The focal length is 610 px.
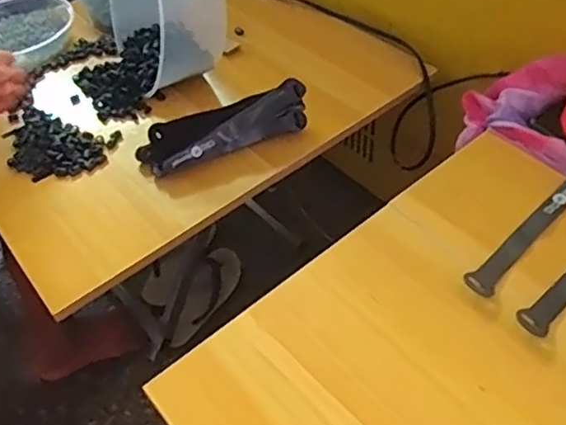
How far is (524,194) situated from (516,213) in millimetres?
30

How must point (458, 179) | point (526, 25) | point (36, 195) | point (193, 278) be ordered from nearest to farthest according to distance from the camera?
1. point (458, 179)
2. point (36, 195)
3. point (526, 25)
4. point (193, 278)

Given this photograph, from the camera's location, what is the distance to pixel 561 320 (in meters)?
0.53

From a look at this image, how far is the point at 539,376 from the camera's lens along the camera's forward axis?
1.635 feet

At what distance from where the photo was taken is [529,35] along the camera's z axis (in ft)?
2.94

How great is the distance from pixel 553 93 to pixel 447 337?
13.35 inches

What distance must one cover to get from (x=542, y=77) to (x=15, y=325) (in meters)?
1.06

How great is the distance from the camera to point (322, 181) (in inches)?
51.04

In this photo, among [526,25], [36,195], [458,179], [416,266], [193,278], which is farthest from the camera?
[193,278]

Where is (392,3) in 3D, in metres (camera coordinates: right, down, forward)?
(0.173, -0.334, 0.955)

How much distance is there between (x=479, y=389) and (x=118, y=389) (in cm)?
80.4

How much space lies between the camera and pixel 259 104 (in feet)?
2.50

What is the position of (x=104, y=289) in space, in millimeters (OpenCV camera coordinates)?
(-191, 80, 645)

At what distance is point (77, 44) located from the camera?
0.97 m

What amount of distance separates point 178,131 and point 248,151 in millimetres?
91

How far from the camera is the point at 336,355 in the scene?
1.691ft

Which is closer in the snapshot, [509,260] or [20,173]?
[509,260]

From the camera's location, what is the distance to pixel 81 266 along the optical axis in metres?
0.77

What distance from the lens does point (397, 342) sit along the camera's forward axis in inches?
20.50

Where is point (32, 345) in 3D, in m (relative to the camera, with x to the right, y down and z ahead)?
(-0.496, 0.258, 1.195)

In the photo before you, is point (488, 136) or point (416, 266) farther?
point (488, 136)

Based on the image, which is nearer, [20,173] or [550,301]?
[550,301]

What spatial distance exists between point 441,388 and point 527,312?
0.344 feet
